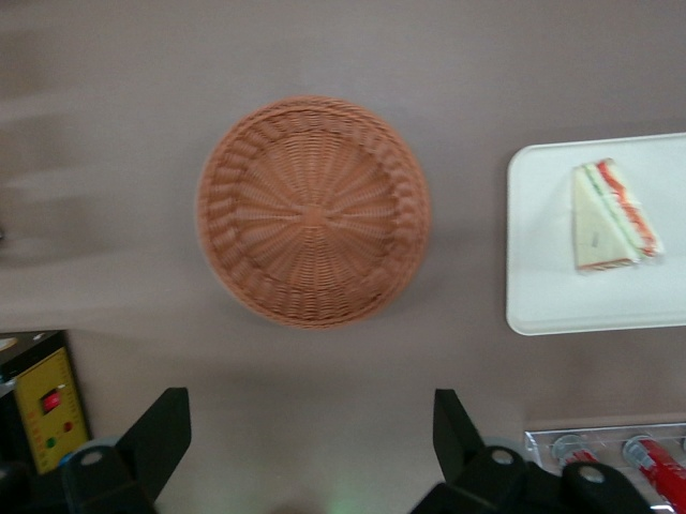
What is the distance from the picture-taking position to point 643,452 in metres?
0.603

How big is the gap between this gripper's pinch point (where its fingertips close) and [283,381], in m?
0.502

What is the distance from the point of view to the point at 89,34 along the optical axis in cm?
53.0

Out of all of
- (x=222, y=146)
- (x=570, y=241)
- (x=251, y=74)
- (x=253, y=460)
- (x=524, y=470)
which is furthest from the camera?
(x=253, y=460)

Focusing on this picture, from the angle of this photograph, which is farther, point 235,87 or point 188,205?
point 188,205

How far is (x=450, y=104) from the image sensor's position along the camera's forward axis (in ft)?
1.749

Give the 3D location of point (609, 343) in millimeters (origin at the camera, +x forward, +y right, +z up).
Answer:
(605, 386, -118)

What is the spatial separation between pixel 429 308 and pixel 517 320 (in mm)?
128

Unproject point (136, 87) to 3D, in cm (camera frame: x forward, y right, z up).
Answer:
(54.3, -27.5, 23.1)

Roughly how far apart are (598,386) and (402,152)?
46.4cm

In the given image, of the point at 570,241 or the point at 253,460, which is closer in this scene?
the point at 570,241

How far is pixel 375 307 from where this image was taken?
1.793 feet

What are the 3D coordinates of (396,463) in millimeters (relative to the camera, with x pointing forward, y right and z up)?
(669, 81, -324)

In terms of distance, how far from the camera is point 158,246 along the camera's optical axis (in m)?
0.595

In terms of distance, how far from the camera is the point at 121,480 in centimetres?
9.6

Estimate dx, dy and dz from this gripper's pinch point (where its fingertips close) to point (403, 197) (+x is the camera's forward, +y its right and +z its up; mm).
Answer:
(366, 86, 135)

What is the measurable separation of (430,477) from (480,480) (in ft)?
2.161

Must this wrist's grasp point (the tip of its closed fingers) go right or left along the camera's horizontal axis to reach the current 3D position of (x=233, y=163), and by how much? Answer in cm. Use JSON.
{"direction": "left", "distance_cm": 13.1}

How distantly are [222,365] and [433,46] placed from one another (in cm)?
53.7

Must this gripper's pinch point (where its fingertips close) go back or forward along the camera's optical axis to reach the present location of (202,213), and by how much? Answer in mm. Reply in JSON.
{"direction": "forward", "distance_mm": 359}

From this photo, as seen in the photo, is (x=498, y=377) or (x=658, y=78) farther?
(x=498, y=377)

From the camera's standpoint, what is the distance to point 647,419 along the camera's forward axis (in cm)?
63.3

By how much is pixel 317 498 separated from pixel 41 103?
28.34 inches

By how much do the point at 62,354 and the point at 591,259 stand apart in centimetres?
77.4

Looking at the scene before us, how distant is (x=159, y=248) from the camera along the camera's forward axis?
23.42 inches

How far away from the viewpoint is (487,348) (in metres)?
0.614

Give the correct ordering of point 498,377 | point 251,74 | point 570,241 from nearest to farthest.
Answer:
point 251,74
point 570,241
point 498,377
